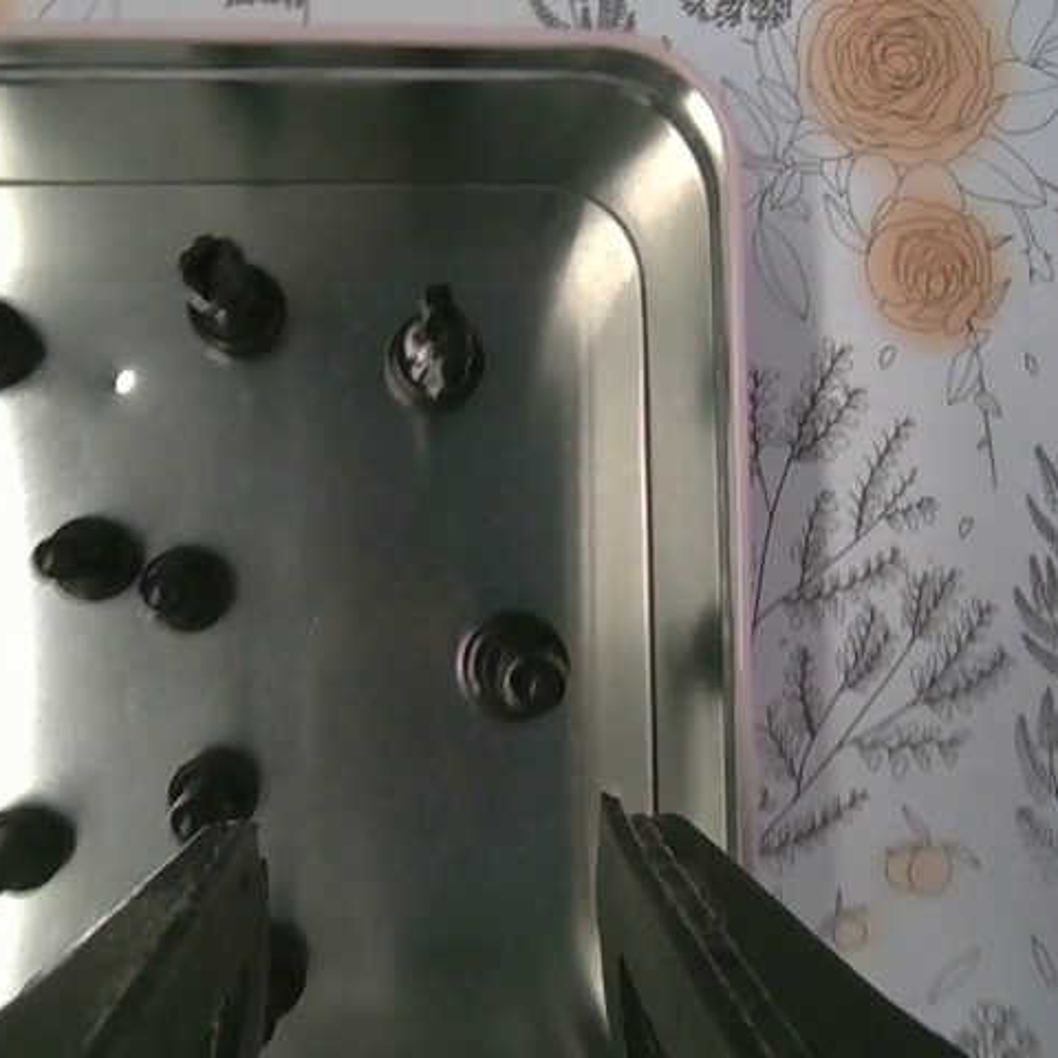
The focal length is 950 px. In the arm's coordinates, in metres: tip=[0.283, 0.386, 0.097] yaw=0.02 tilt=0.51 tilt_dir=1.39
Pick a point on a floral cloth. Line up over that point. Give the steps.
Floral cloth: pixel (1056, 616)
Where the gripper would land: (412, 746)
Gap right in the picture ≈ 0.129 m
Gap up in the picture ≈ 0.022 m
Picture right, in the arm's axes = (cos(yaw), sin(yaw)) = (cos(0.02), sin(0.02)) = (1.000, 0.020)
Picture up, in the arm's axes = (-sin(yaw), cos(yaw)) = (-0.020, 1.000)
Move = gap right · picture right + gap up · picture up = 0.129 · (1.000, 0.020) + 0.022 · (-0.020, 1.000) = (0.129, 0.025) m
New position = tip + move = (0.283, 0.386) + (0.129, 0.025) = (0.412, 0.411) m
Distance to move = √(0.129² + 0.025²) = 0.131 m
Lined up before moving (within 0.02 m)? 0.131 ≥ 0.02, so no
